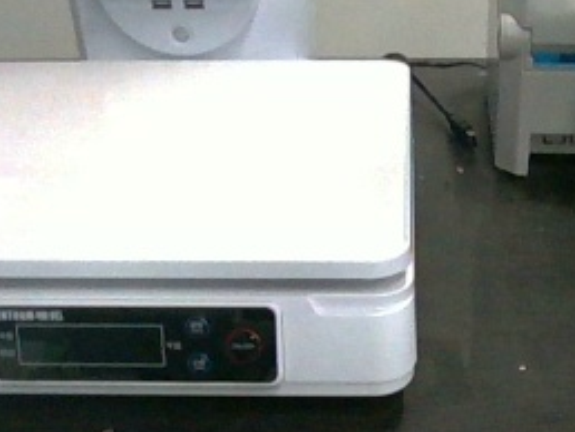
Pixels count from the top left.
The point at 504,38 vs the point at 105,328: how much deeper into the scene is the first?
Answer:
20.4cm
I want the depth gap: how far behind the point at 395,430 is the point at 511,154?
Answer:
23.9cm
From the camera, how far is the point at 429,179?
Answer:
67.0cm
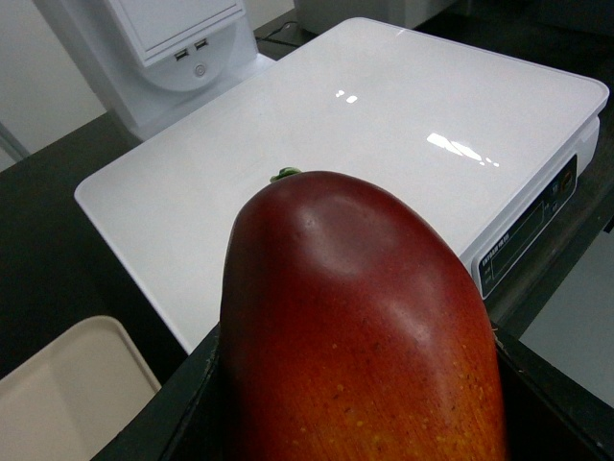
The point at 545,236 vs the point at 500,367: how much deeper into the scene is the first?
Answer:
24.7cm
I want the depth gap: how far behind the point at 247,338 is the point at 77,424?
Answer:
21.1cm
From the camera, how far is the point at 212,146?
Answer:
34.3cm
